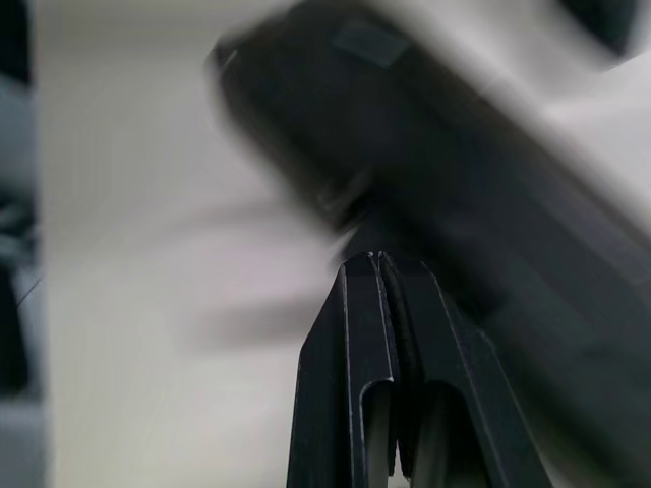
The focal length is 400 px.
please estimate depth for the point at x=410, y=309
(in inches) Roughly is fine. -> 3 inches
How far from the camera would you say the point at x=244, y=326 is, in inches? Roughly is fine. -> 5 inches
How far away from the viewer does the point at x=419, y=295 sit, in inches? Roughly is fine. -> 3 inches
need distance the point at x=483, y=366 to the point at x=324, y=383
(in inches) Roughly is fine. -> 1 inch
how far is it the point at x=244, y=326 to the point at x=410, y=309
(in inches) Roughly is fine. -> 3 inches
